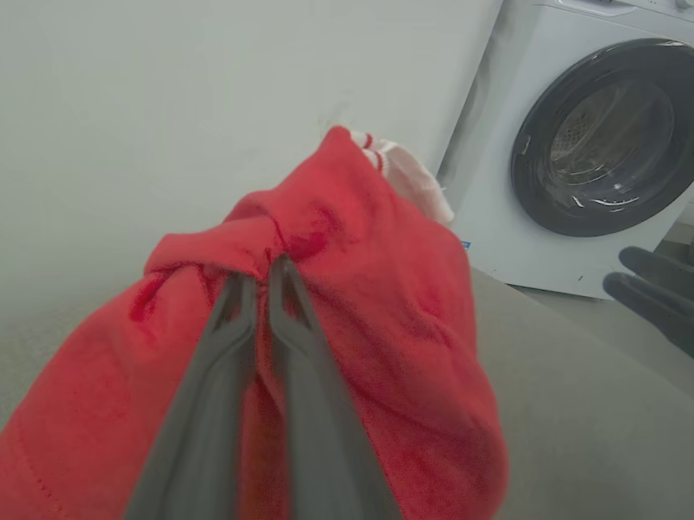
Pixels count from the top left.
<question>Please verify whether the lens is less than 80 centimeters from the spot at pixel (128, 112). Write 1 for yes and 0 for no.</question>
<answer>1</answer>
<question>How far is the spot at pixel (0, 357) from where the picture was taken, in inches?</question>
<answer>10</answer>
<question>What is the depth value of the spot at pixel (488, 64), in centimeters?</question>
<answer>80</answer>
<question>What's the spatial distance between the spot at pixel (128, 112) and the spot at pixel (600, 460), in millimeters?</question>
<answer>569</answer>
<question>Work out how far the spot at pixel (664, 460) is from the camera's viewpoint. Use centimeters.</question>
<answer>36</answer>
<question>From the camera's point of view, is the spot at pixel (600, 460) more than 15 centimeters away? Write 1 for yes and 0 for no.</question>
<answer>1</answer>
